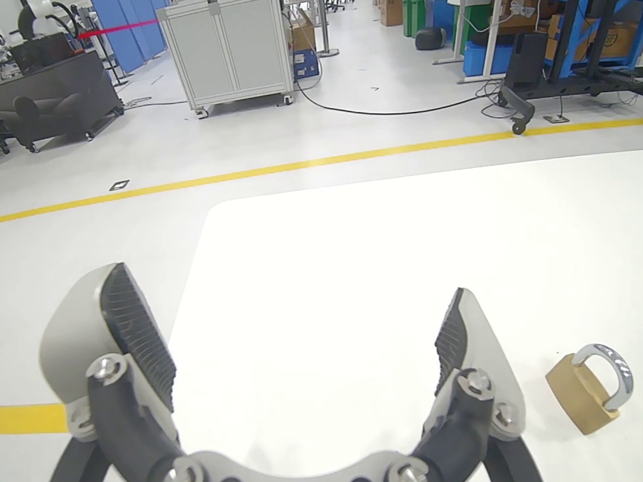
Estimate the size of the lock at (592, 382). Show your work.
Physical size ≈ 4.4 cm
Opposite edges: (573, 353), (616, 418)
Size in pixels = √((616 - 573)² + (418 - 353)²) = 78 px
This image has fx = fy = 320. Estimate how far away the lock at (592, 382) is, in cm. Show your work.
Depth = focal length · physical size / size in pixels = 320 · 4.4 / 78 = 18.1 cm
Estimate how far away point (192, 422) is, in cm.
24.4
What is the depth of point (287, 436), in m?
0.227
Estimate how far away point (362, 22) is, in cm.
472.2
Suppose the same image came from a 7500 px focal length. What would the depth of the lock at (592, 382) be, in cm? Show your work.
Depth = focal length · physical size / size in pixels = 7500 · 4.4 / 78 = 423.1 cm
